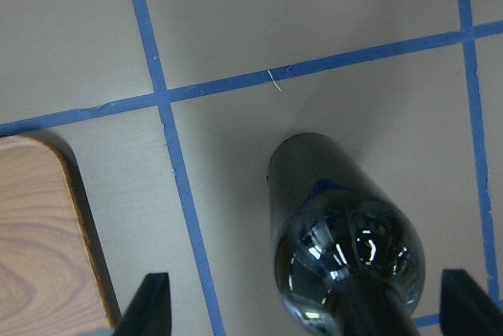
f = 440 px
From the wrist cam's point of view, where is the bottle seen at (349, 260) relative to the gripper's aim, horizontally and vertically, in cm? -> 2.0cm to the right and 0.2cm up.
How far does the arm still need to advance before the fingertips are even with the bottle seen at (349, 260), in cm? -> 1.5cm or so.
